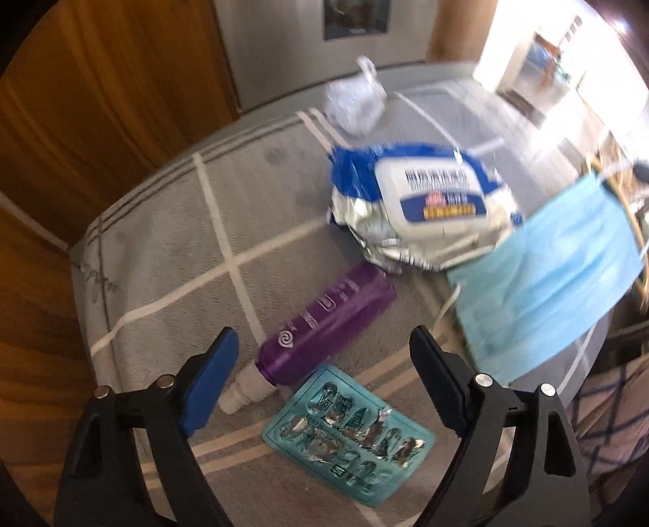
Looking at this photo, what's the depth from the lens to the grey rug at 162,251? 7.0 inches
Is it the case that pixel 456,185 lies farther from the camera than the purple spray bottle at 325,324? Yes
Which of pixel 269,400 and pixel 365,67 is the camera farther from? Pixel 365,67
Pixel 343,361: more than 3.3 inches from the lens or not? Yes
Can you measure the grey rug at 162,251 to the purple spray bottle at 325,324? 5.8 inches
